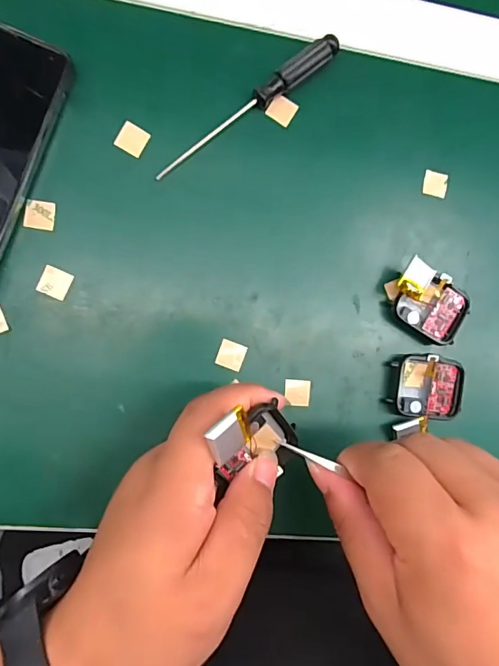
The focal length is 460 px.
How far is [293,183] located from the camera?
11.04 inches

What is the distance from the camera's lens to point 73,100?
0.259m

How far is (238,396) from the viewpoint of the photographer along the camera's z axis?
212 mm

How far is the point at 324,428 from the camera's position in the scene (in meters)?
0.282

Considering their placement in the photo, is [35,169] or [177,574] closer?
[177,574]

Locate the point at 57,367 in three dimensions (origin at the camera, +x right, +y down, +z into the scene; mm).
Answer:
(-105, 19, 254)

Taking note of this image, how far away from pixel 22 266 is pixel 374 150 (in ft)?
0.717

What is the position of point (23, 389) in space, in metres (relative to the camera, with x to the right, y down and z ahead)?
(-0.123, 0.031, 0.252)

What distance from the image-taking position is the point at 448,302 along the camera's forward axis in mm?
285

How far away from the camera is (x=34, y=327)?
0.252 m

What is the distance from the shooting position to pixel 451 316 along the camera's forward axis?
286 mm

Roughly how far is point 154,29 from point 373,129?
0.143 meters

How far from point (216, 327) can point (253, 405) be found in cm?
6.9

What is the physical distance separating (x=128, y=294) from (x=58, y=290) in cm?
3.7

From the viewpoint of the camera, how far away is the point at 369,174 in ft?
0.945

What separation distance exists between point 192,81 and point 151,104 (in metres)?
0.029

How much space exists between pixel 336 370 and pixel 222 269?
92mm

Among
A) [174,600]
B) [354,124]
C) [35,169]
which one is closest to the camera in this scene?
[174,600]

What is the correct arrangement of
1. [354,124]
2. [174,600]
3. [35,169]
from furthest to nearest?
1. [354,124]
2. [35,169]
3. [174,600]

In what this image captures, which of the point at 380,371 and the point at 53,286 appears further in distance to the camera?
the point at 380,371

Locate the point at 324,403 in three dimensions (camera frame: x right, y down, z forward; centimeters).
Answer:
(4.6, 4.3, 28.3)

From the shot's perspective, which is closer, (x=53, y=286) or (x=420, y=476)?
(x=420, y=476)

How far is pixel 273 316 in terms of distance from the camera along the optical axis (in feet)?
0.907
